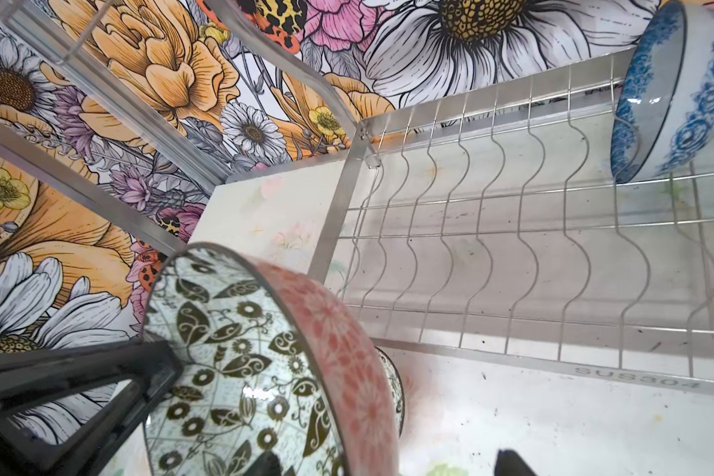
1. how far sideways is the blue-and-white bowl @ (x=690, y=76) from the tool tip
Right: 19.0 cm.
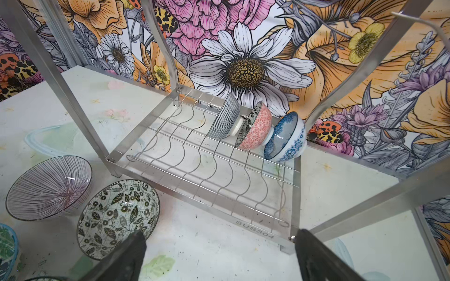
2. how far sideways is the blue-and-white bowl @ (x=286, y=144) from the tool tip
Right: 13.3 cm.
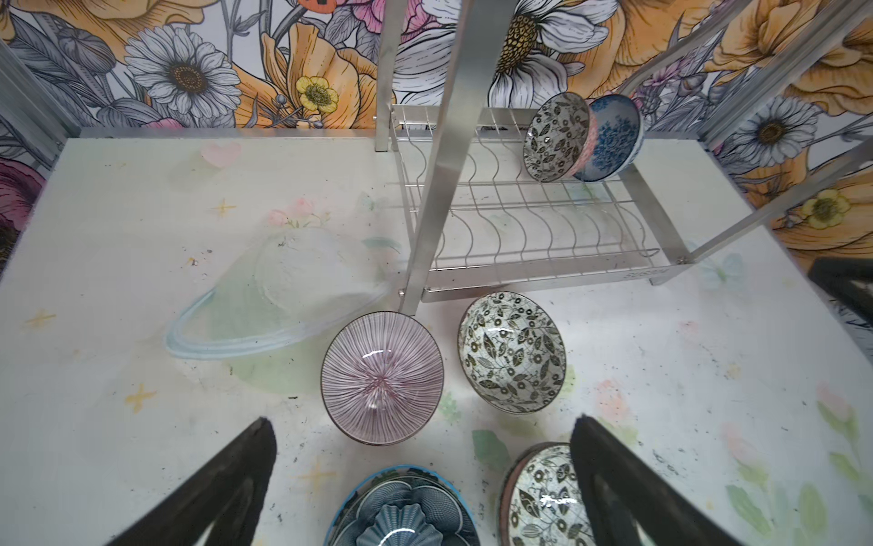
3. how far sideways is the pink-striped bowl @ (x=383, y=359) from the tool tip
Left: 4.3 cm.
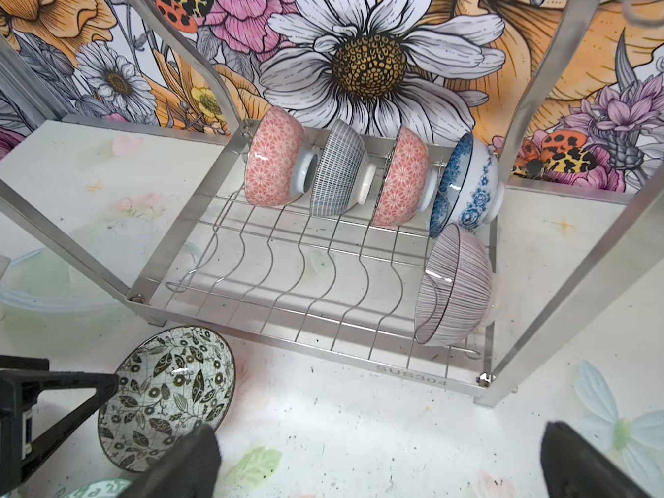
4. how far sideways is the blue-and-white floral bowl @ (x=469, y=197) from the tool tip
Right: 9.3 cm.
